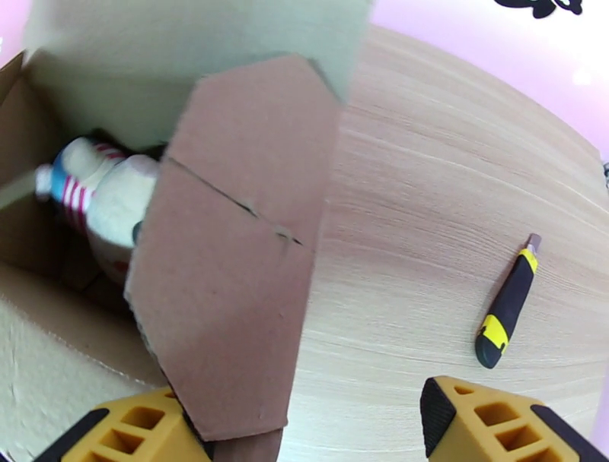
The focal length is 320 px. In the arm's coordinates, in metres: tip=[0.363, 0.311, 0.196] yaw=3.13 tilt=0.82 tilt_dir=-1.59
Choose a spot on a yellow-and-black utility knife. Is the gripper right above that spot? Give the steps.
Yellow-and-black utility knife: pixel (505, 305)
Going straight down, the gripper lands at: (317, 365)
Error right in the picture ≈ 0.197 m
Error up in the picture ≈ 0.044 m
Picture right, in the arm's axes = (cos(yaw), sin(yaw)) = (cos(3.13), sin(3.13)) = (-1.000, 0.012)
Picture up, in the arm's axes = (-sin(yaw), cos(yaw)) = (-0.012, -1.000)
Move = error right * picture right + error up * picture up = 0.197 * (-1.000, 0.012) + 0.044 * (-0.012, -1.000) = (-0.198, -0.042) m
Target = tip + move = (0.363, 0.311) + (-0.198, -0.042) = (0.165, 0.269) m
Length of the move = sqrt((-0.198)^2 + (-0.042)^2) = 0.202 m
Lined up (within 0.02 m)? 0.202 >= 0.02, so no
